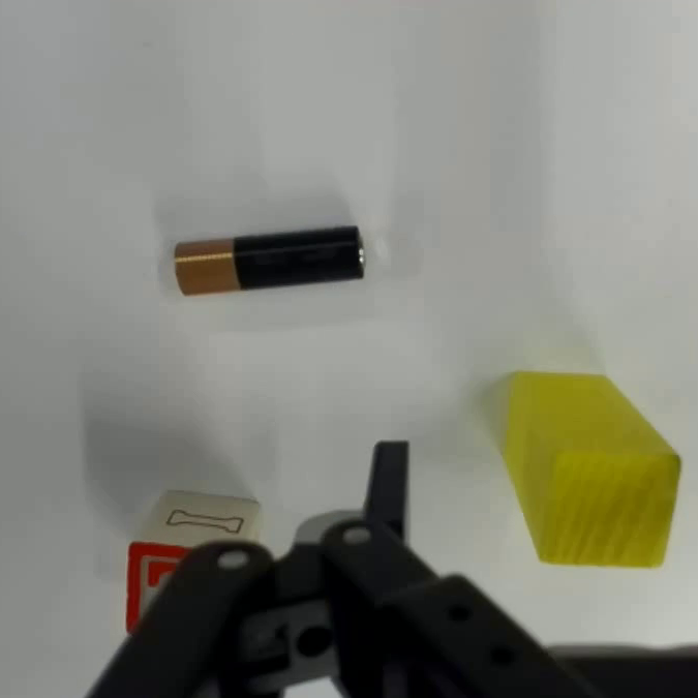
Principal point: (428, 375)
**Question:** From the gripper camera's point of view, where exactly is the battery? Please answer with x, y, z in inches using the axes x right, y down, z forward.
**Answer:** (-1.5, -1.1, 7.4)

